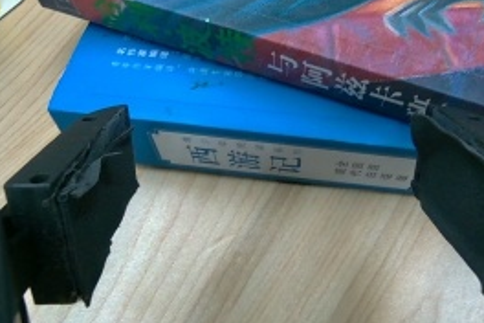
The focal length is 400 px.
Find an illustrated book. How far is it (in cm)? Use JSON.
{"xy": [374, 13], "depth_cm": 11.1}
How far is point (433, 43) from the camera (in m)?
0.105
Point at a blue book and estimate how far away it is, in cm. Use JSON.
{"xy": [228, 103], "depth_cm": 12.1}
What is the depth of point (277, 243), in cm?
12.9
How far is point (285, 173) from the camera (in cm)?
13.2
